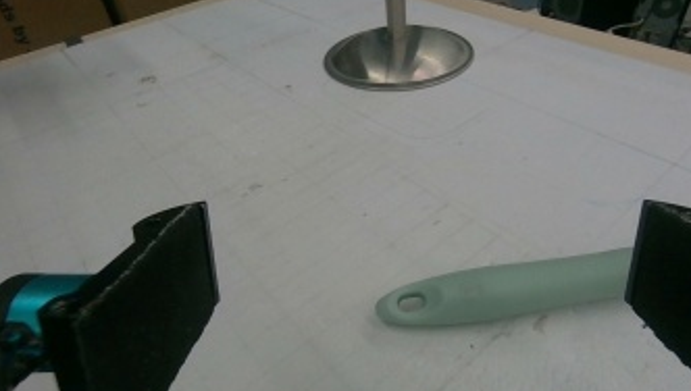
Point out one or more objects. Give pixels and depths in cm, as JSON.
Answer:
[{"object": "whisk", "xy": [513, 285], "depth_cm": 20.0}]

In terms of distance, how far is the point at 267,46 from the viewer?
19.79 inches

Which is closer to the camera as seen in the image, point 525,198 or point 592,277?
point 592,277

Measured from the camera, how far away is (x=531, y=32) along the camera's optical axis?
0.459 metres

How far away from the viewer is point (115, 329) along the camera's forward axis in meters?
0.063

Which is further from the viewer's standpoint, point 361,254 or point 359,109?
point 359,109

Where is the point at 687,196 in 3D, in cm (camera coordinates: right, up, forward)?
(20.3, -0.1, 25.4)

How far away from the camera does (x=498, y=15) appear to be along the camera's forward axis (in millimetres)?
501

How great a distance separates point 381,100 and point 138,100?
23.2cm

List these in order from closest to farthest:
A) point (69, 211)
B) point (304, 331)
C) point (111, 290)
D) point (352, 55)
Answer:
1. point (111, 290)
2. point (304, 331)
3. point (69, 211)
4. point (352, 55)

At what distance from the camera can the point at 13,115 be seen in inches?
17.45

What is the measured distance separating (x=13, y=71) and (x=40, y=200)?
0.949 ft

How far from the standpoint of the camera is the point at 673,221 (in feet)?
0.249

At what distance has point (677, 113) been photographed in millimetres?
319

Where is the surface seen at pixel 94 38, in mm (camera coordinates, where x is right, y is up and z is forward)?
(-313, 197, 587)

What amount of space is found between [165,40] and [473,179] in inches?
17.12

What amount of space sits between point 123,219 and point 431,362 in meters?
0.220

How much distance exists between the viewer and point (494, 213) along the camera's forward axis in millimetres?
266
